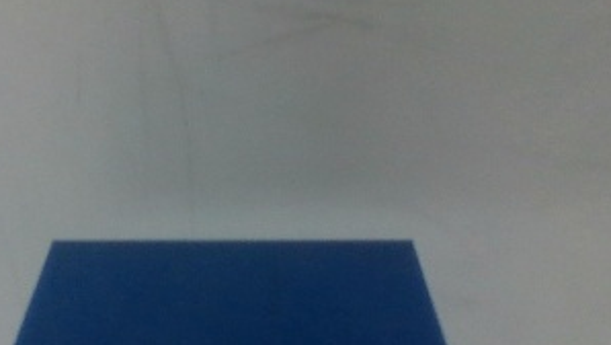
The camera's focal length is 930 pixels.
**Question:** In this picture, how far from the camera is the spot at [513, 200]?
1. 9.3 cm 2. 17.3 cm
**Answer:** 2

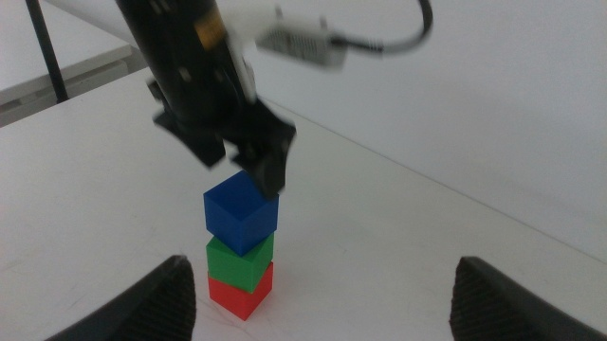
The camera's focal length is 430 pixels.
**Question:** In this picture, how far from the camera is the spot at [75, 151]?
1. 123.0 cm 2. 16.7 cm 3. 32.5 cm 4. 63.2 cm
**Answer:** 4

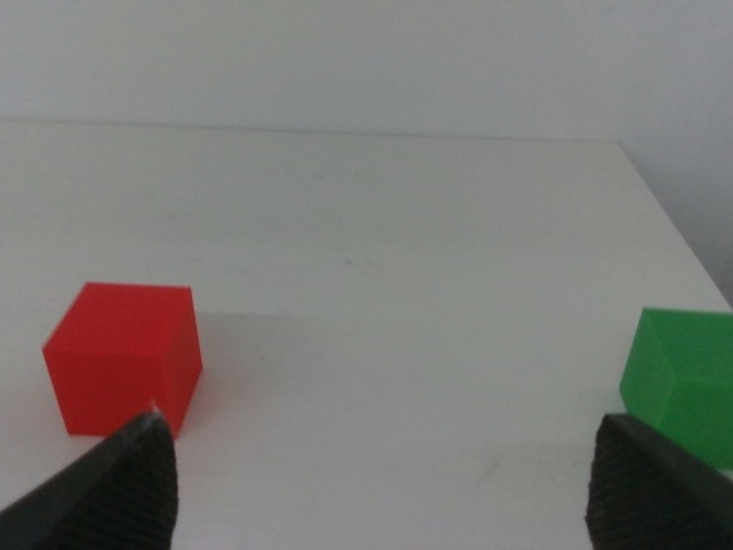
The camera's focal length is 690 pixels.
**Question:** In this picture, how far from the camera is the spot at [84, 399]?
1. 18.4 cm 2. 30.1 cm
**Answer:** 2

